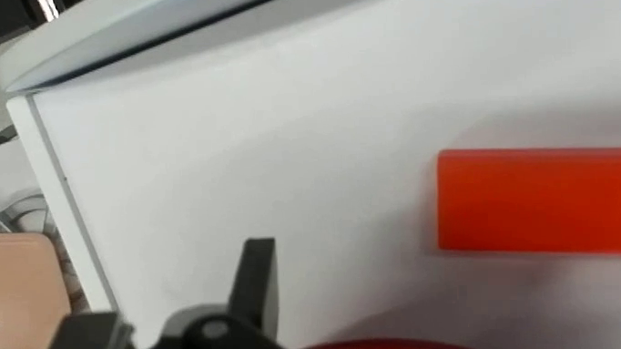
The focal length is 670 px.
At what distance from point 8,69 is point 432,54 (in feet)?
0.440

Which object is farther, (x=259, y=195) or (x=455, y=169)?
(x=259, y=195)

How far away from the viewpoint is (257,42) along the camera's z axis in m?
0.219

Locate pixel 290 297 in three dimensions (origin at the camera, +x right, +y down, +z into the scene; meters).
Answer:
(-0.007, 0.043, 0.232)

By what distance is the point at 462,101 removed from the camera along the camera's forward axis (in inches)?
8.15

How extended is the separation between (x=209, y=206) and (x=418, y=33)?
3.60 inches

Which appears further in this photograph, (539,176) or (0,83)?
(0,83)

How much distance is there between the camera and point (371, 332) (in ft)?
0.747

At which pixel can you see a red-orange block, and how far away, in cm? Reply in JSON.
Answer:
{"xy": [607, 202], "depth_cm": 18.9}

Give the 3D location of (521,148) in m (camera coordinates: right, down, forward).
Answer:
(0.066, -0.008, 0.205)

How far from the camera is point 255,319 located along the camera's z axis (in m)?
0.124

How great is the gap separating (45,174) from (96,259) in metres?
0.035

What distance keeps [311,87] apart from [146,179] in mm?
68

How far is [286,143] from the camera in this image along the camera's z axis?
22.3 cm

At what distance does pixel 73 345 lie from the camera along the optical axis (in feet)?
0.357

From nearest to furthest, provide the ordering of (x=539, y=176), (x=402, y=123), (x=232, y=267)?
(x=539, y=176), (x=402, y=123), (x=232, y=267)

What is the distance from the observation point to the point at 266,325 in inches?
5.14

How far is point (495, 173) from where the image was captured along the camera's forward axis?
0.196 m
